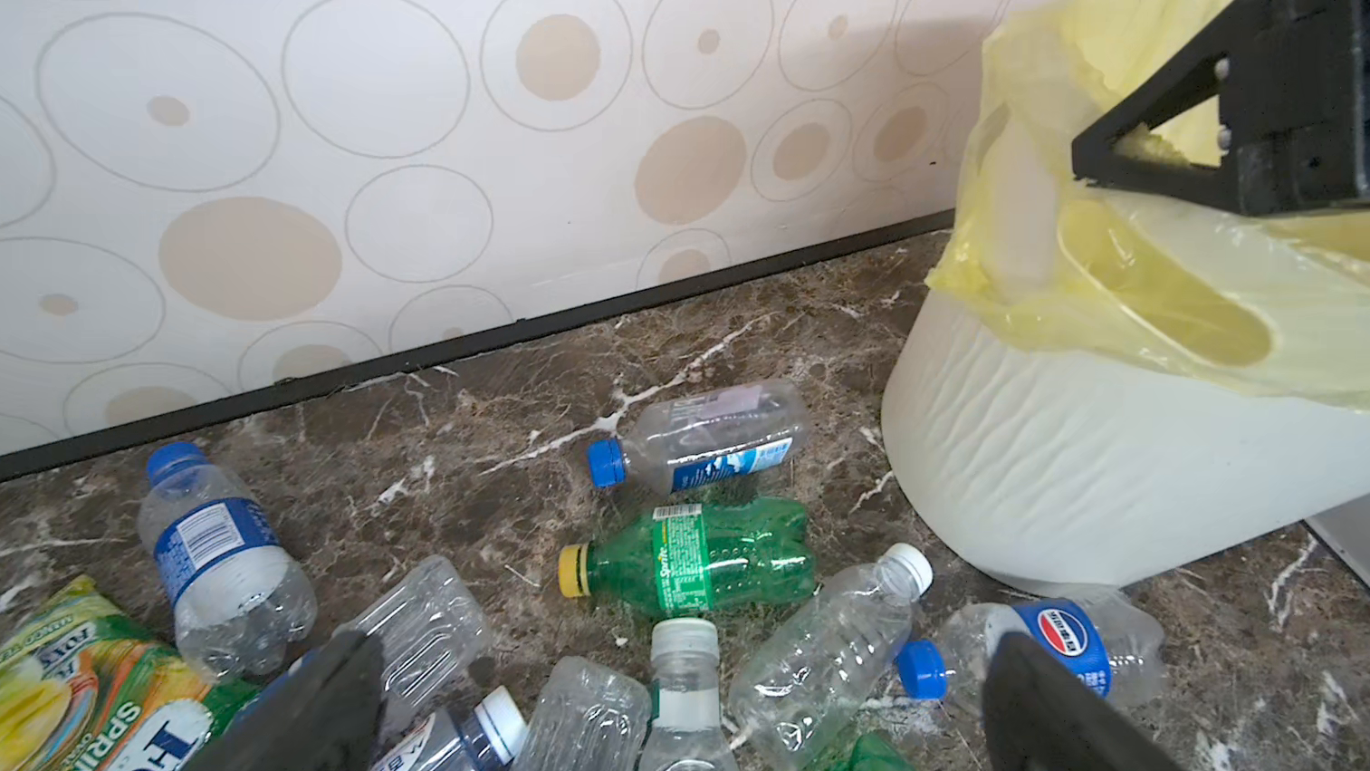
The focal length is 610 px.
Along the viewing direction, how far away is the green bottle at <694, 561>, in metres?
About 0.368 metres.
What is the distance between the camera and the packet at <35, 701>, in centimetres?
About 32.4 centimetres from the camera.
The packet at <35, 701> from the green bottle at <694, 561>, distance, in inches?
Just about 14.2 inches.
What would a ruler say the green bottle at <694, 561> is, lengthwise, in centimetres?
About 15.6 centimetres.
